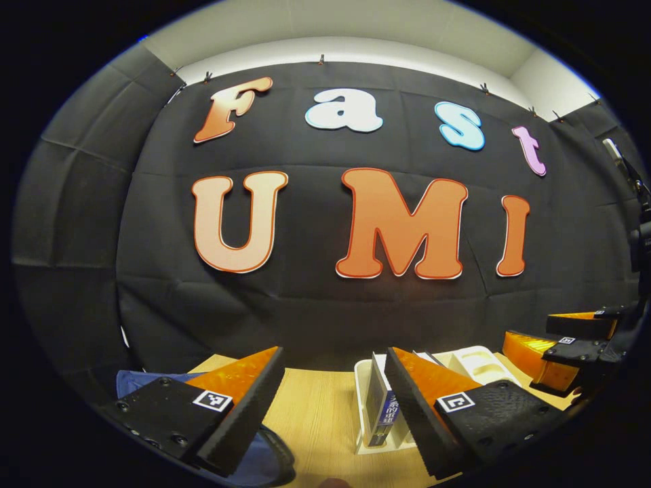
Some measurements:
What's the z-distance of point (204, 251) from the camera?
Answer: I'd estimate 23 in.
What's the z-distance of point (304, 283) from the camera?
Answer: I'd estimate 23 in.
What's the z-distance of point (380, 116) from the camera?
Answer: I'd estimate 22 in.
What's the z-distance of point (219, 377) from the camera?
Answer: I'd estimate 3 in.
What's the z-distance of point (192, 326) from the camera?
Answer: I'd estimate 24 in.
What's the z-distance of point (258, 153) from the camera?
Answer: I'd estimate 22 in.
